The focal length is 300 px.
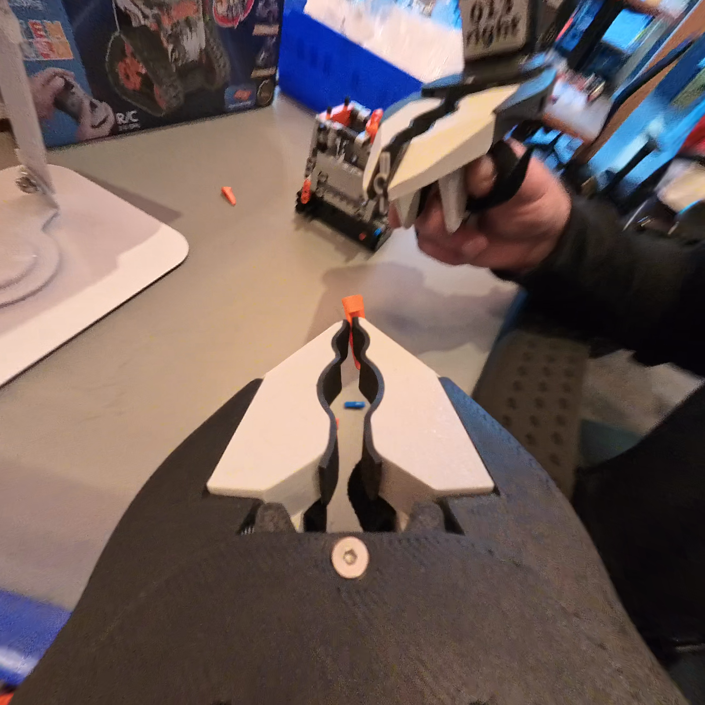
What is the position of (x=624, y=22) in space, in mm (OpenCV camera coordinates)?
(2769, -3364, 3016)

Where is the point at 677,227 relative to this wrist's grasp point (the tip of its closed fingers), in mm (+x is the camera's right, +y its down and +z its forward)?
(518, -184, 319)

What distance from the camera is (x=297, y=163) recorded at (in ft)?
1.288

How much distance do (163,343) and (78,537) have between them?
121mm

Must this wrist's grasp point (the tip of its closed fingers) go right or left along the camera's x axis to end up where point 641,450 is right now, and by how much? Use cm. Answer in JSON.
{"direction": "right", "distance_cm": 24.3}

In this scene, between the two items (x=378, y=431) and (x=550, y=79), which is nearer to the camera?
(x=378, y=431)

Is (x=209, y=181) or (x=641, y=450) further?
(x=209, y=181)

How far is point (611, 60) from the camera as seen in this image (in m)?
3.042

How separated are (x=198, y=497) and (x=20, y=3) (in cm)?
39.0

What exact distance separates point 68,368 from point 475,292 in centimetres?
38.2

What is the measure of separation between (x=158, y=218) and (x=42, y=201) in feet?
0.262

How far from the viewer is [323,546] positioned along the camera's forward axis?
0.051 m

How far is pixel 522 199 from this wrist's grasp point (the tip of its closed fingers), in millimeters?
155

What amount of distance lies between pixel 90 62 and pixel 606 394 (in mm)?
1913

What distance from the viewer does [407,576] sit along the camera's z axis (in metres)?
0.047

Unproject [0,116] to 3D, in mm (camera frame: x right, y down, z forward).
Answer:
(-331, -222, 278)

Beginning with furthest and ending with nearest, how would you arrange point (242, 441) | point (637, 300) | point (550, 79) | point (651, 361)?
point (651, 361)
point (637, 300)
point (550, 79)
point (242, 441)

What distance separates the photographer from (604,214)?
0.865 feet

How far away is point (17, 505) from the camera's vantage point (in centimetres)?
15.2

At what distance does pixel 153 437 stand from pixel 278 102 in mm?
530

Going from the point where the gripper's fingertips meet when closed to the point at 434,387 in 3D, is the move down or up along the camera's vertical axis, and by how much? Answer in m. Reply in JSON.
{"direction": "down", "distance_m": 0.026}

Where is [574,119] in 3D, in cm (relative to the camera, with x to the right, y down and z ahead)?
(95.0, -99.5, 126.3)

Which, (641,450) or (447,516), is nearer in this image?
(447,516)

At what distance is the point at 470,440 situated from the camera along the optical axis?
7.4cm

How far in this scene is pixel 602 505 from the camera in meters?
0.238

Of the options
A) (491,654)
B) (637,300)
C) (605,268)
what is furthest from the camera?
(637,300)

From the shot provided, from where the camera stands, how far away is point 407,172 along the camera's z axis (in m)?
0.130
